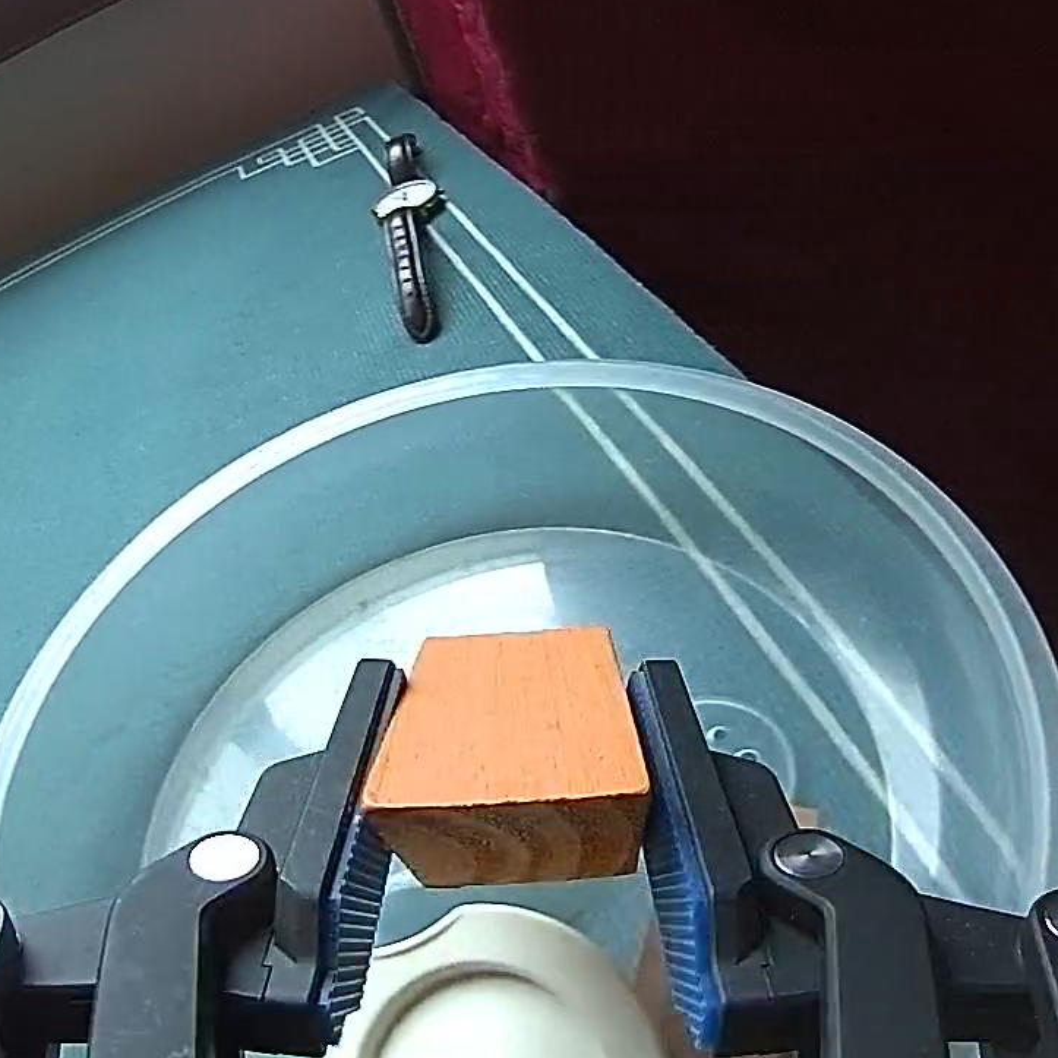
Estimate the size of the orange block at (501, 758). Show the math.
Real size ~ 3.1 cm
Endpoints: (369, 768), (639, 748)
Size in the image = sqrt((639 - 369)**2 + (768 - 748)**2) = 271 px
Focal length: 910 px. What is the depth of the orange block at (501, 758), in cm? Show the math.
Depth = focal length * real size / size in the image = 910 * 3.1 / 271 = 10.4 cm
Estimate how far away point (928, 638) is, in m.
0.17
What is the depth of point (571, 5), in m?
0.36
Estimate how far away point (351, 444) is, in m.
0.24
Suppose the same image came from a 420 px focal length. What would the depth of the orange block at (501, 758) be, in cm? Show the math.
Depth = focal length * real size / size in the image = 420 * 3.1 / 271 = 4.8 cm
